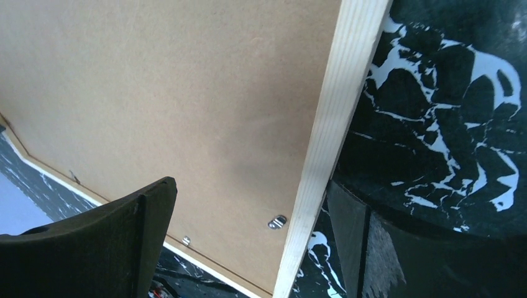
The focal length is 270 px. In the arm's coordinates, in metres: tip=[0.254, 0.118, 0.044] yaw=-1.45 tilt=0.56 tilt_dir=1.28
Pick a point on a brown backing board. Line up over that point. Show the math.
Brown backing board: pixel (156, 89)
Going straight down, the gripper lands at: (273, 154)
Error right in the picture ≈ -0.091 m
Error up in the picture ≈ 0.025 m
Picture right, in the arm's axes = (cos(yaw), sin(yaw)) = (cos(-1.45), sin(-1.45)) = (0.121, -0.993)
Picture up, in the arm's axes = (-sin(yaw), cos(yaw)) = (0.993, 0.121)
Move = error right · picture right + error up · picture up = -0.091 · (0.121, -0.993) + 0.025 · (0.993, 0.121) = (0.014, 0.093) m
Goal = tip + move = (0.254, 0.118) + (0.014, 0.093) = (0.268, 0.211) m
Distance to move = √(0.014² + 0.093²) = 0.094 m
Lined up already (within 0.02 m)? 0.094 ≥ 0.02, so no
